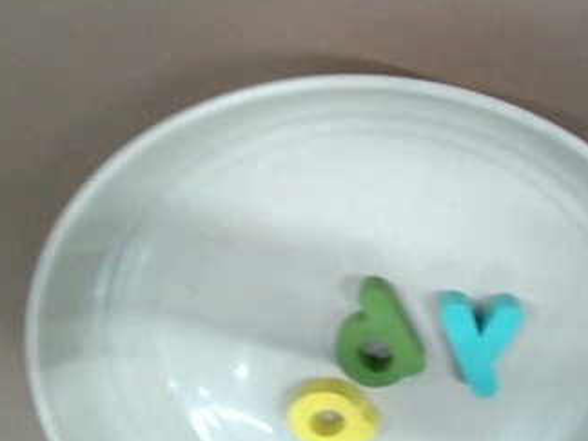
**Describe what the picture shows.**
Three colorful toy letters, one green, one turquoise and one yellow, lie in a pale, shiny round dish on a brownish surface.

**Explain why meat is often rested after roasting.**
Resting helps the meat keep its juices when it is cut.

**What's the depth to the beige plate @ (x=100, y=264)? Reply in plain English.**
20.8 cm from the camera.

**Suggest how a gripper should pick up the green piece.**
Grip it gently by its sides.

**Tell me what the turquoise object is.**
It is a small toy letter shaped like a Y.

